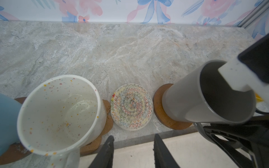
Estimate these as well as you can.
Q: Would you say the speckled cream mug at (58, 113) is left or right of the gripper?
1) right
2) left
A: 2
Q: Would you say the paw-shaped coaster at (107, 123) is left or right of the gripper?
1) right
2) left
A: 2
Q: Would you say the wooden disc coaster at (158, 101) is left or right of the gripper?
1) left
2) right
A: 2
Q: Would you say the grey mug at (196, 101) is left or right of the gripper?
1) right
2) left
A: 1
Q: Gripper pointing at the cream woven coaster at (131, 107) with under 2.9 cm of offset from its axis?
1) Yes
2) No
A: 2
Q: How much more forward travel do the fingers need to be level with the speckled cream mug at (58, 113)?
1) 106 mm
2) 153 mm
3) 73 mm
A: 3
